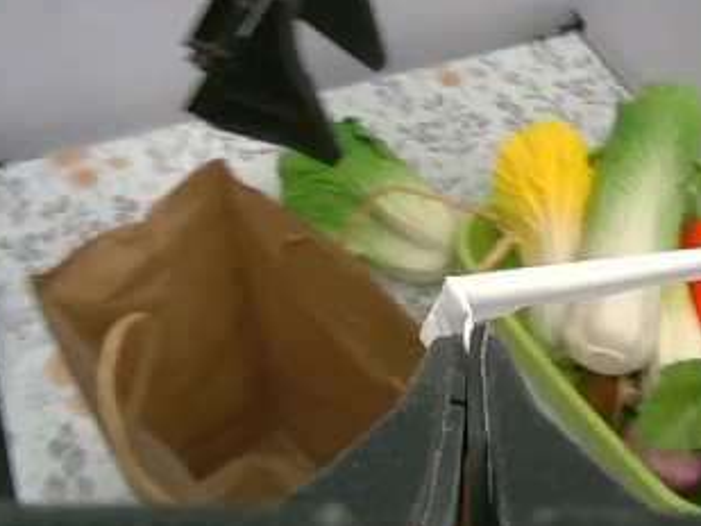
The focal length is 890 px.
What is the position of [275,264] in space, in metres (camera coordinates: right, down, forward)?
(-0.039, 0.000, 0.492)

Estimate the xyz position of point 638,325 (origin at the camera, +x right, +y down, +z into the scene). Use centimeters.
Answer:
(20.9, 4.5, 62.7)

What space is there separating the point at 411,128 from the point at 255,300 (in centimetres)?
47.9

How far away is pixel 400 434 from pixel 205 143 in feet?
2.881

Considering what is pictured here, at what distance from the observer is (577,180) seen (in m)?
0.751

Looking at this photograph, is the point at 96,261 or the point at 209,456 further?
the point at 209,456

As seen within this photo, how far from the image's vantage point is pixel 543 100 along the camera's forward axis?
99.5 cm

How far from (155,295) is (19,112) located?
541mm

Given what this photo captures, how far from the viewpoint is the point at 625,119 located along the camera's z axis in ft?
2.504

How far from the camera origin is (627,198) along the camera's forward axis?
0.690 m

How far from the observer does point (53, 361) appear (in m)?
0.784

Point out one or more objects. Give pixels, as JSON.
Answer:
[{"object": "straw", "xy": [627, 282]}]

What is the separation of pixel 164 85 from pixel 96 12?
0.113 meters

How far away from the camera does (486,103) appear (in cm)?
99.2

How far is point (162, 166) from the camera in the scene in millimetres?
932

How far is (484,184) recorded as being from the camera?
91.0 cm

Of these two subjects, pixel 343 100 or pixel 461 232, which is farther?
pixel 343 100
